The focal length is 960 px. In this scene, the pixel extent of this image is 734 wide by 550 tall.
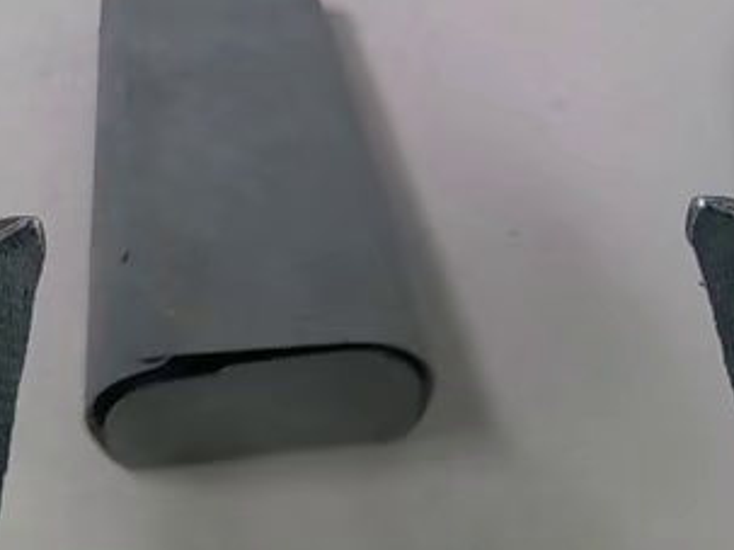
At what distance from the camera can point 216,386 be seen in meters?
0.171

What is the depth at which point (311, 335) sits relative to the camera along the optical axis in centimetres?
17.1

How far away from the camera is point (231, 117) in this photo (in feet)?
0.680

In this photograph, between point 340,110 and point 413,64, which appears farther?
point 413,64

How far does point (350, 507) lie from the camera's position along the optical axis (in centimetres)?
18.2

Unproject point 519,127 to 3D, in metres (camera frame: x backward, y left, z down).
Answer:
(-0.257, -0.040, -0.040)

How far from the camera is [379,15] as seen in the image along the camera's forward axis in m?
0.291

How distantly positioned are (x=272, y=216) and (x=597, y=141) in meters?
0.106

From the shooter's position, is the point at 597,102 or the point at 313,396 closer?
the point at 313,396

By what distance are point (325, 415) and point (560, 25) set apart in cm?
16.2

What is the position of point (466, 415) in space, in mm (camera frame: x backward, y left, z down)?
(-197, -20, 28)

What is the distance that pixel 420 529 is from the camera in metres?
0.180

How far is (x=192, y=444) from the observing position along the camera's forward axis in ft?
0.596

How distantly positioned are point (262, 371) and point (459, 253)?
0.235 feet

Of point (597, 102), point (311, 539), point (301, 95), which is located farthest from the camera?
point (597, 102)

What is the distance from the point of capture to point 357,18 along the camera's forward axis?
289 millimetres

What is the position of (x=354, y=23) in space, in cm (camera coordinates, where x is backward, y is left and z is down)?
(-28.8, 0.4, -7.7)

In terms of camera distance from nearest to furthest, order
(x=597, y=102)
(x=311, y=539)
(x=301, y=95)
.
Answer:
(x=311, y=539)
(x=301, y=95)
(x=597, y=102)

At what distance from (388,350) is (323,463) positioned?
0.093 feet

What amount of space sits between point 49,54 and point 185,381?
144 millimetres

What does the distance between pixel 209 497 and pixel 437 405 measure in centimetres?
5.0

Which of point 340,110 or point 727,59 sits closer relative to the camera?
point 340,110

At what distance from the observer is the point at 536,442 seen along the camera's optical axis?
7.64 inches
